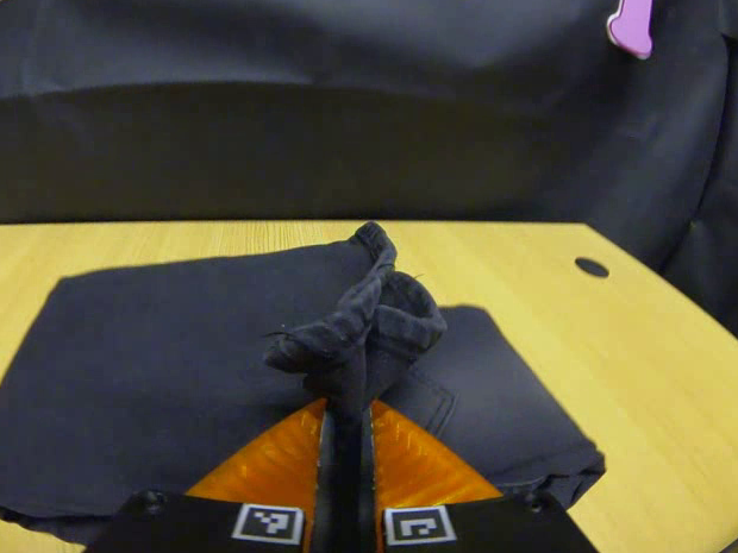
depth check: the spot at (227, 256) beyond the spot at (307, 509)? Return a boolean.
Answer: True
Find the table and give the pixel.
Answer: (671, 376)
